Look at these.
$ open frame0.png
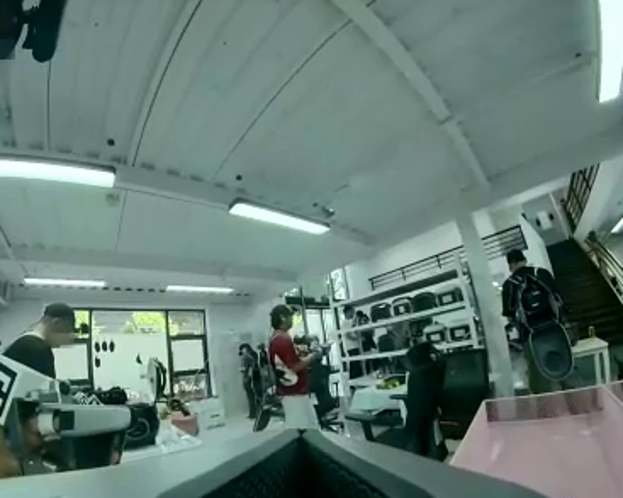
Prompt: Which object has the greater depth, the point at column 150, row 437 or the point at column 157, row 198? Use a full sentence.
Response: In terms of distance to the camera, between the point at column 150, row 437 and the point at column 157, row 198 the larger belongs to the point at column 157, row 198.

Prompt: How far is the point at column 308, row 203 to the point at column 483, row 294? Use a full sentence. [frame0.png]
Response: The vector from the point at column 308, row 203 to the point at column 483, row 294 has a length of 241 cm.

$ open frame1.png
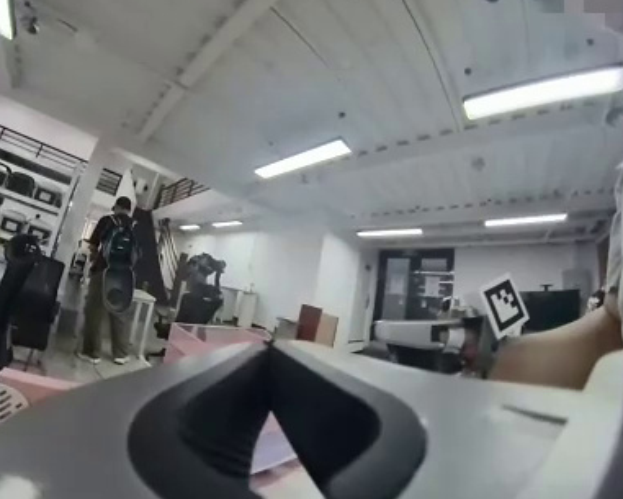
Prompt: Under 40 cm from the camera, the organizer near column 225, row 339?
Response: No

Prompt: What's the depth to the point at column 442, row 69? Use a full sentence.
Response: The distance between the lens and the point at column 442, row 69 is 155 cm.

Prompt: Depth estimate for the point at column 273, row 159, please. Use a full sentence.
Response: The point at column 273, row 159 lies at roughly 318 cm from the camera.

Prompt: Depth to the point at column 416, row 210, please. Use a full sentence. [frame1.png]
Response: The estimated depth of the point at column 416, row 210 from the camera is 429 cm.

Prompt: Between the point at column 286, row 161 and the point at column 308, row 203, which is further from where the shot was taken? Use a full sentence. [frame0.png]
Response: Of the point at column 308, row 203 and the point at column 286, row 161, the one with the larger depth is the point at column 308, row 203.

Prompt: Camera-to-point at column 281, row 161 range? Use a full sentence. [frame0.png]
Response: The point at column 281, row 161 is at a depth of 240 cm.

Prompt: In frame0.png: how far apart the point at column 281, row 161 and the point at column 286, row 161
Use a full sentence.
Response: The Euclidean distance from the point at column 281, row 161 to the point at column 286, row 161 measures 5 cm.

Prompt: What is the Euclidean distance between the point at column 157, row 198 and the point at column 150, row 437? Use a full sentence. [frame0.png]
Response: The direct distance between the point at column 157, row 198 and the point at column 150, row 437 works out to 227 cm.

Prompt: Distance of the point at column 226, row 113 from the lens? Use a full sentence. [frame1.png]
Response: The point at column 226, row 113 sits 230 cm from the camera.

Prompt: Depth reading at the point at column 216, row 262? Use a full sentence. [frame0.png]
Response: Seen from the camera, the point at column 216, row 262 lies at a depth of 428 cm.

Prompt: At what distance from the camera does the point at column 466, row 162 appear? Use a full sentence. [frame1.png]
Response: The point at column 466, row 162 lies at roughly 269 cm from the camera.

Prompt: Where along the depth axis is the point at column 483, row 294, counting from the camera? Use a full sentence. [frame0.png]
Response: The camera sees the point at column 483, row 294 at a depth of 281 cm.

